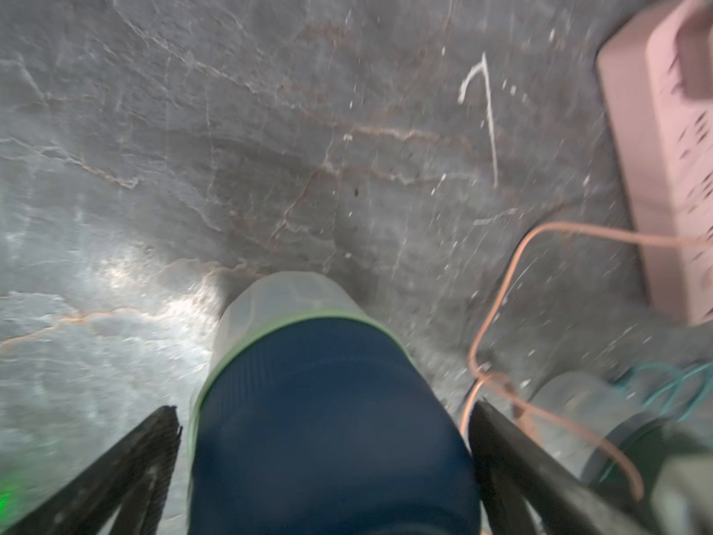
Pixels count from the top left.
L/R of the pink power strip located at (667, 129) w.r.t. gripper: right
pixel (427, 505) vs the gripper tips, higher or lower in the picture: lower
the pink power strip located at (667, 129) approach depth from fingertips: 5.0in
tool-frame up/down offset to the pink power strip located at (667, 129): 2.8in up
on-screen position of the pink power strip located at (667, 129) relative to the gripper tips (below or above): above
